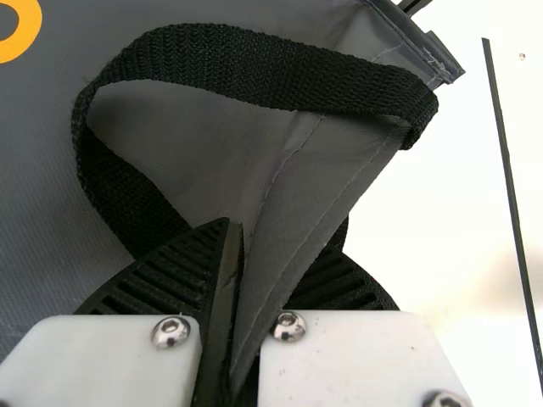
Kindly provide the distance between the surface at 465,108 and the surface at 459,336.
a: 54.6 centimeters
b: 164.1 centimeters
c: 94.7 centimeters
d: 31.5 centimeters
d
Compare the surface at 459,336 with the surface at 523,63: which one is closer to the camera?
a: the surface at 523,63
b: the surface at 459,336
b
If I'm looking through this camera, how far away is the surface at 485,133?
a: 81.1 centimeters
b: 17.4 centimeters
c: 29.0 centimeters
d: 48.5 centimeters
d
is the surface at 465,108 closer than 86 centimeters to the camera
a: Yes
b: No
a
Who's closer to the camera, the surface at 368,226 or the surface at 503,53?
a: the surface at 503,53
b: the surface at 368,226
b
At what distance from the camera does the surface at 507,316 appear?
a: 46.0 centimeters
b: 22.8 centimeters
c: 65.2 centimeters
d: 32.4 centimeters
a
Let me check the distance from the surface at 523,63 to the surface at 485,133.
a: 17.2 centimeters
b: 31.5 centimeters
a
